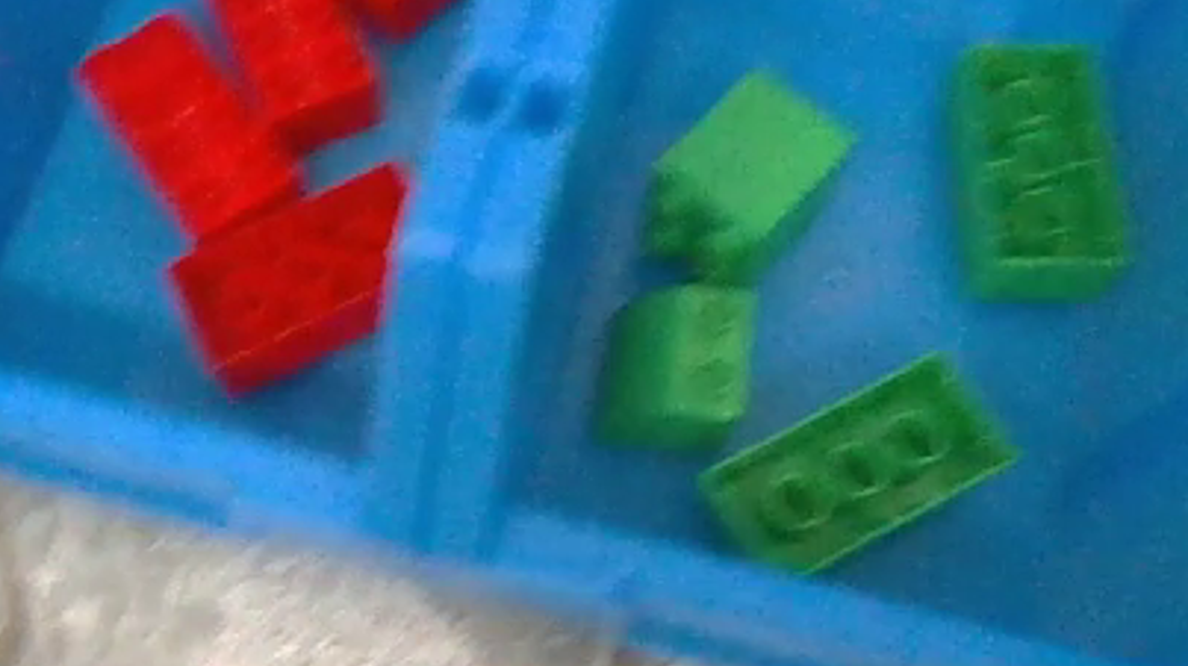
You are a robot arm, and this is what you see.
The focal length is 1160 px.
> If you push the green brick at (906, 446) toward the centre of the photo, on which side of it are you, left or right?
right
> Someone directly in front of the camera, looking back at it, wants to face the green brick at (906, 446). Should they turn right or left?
left
